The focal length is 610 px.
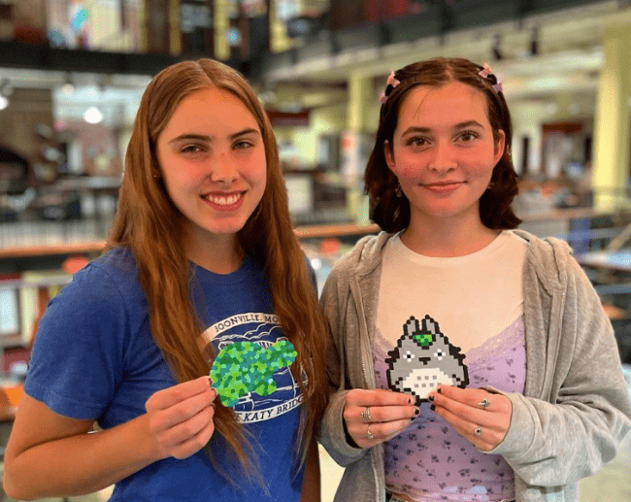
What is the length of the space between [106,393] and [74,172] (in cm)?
1805

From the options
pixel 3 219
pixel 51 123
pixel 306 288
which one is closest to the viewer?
pixel 306 288

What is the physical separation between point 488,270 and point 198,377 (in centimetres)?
66

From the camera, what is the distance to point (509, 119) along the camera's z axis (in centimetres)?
137

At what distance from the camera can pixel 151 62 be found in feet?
40.0

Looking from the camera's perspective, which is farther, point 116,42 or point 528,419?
point 116,42

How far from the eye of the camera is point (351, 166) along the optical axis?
15875 mm

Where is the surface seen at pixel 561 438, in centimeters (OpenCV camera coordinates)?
(48, 37, 119)

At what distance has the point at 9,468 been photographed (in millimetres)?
1097

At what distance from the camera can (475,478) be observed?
1.27 m

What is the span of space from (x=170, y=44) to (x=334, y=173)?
22.9ft

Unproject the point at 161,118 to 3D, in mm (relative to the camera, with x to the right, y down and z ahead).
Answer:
(-293, -251, 1156)

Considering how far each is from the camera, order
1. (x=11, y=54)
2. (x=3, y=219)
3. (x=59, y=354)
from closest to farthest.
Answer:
(x=59, y=354), (x=11, y=54), (x=3, y=219)

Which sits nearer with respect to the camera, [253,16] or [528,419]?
[528,419]

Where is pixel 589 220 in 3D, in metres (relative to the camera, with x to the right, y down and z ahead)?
(3.73, -0.41, 8.26)

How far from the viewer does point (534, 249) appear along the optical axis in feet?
4.36

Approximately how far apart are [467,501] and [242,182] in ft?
2.63

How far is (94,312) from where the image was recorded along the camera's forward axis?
105cm

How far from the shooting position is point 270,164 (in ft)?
4.29

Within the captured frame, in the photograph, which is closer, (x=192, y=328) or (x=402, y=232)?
(x=192, y=328)

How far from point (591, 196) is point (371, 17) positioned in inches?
227

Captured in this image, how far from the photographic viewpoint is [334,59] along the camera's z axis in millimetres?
12477

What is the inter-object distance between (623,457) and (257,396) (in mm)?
1850
